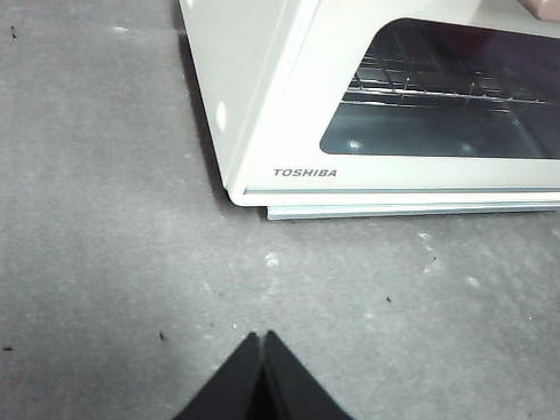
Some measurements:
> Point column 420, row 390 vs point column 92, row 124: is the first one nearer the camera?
Yep
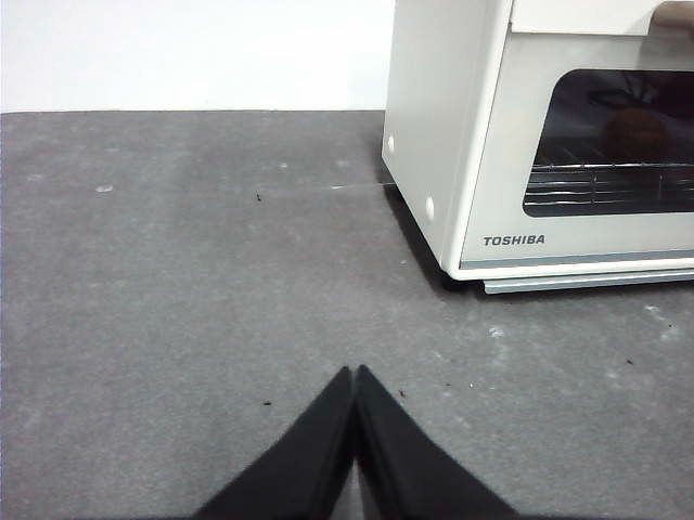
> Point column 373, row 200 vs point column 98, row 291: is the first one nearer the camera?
Nope
